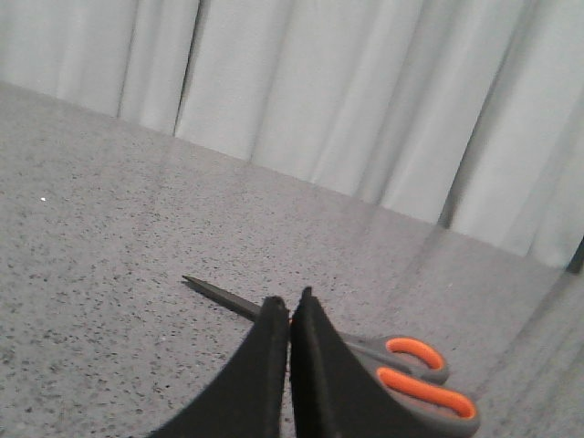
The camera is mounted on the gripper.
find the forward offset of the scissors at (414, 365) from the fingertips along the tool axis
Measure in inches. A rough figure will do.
approximately 5 inches
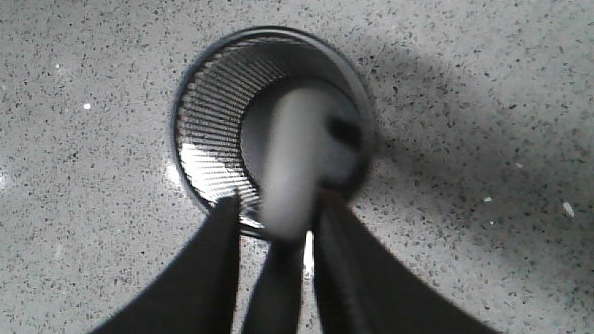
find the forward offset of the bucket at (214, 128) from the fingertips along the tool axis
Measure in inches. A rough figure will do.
approximately 6 inches
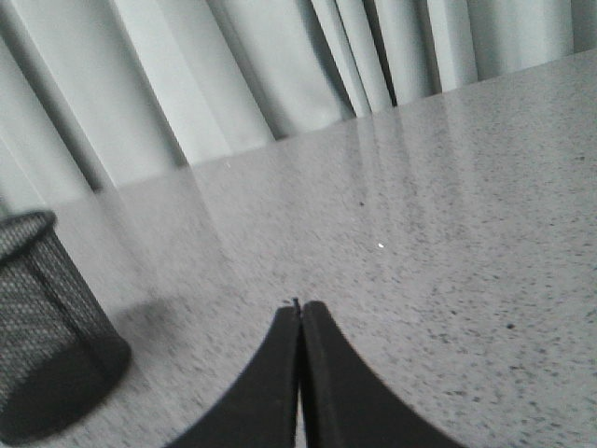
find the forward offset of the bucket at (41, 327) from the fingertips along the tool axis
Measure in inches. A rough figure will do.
approximately 4 inches
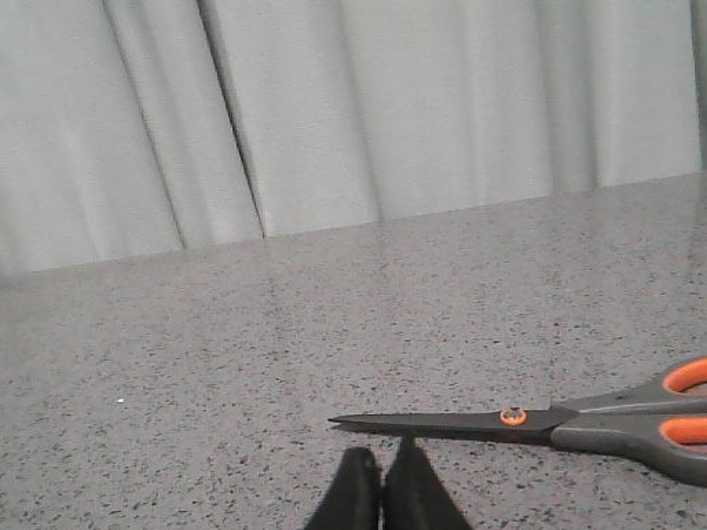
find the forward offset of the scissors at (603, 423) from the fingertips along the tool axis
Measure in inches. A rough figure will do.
approximately 5 inches
